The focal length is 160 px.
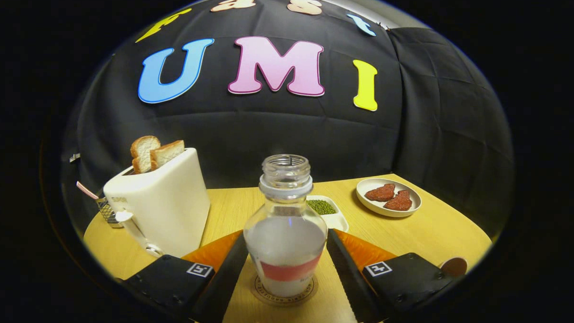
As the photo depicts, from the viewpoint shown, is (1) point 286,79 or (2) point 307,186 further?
(1) point 286,79

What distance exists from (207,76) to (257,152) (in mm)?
367

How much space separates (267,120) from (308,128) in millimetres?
159

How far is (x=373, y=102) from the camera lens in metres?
0.645

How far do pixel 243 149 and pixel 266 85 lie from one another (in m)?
0.273

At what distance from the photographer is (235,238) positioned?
0.119 metres

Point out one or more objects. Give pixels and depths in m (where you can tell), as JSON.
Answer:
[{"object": "bench", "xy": [425, 231]}, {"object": "coaster", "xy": [263, 294]}, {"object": "uncapped bottle", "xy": [285, 240], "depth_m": 0.092}]

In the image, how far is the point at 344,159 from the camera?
671 millimetres

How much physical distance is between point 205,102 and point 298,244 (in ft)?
1.728

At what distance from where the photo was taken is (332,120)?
59.6cm

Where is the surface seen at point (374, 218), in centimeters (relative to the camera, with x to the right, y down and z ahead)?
(20.5, 15.1, 30.2)

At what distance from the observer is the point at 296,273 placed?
9.3cm

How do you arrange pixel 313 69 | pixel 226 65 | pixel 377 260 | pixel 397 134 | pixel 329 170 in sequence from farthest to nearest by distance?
pixel 397 134
pixel 329 170
pixel 313 69
pixel 226 65
pixel 377 260

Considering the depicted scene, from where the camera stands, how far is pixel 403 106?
735 mm

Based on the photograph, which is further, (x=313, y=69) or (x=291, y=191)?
(x=313, y=69)

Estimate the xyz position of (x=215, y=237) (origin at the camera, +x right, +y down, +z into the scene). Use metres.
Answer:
(-0.136, 0.161, 0.235)

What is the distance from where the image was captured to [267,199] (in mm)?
99

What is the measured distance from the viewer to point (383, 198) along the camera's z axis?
0.362 metres
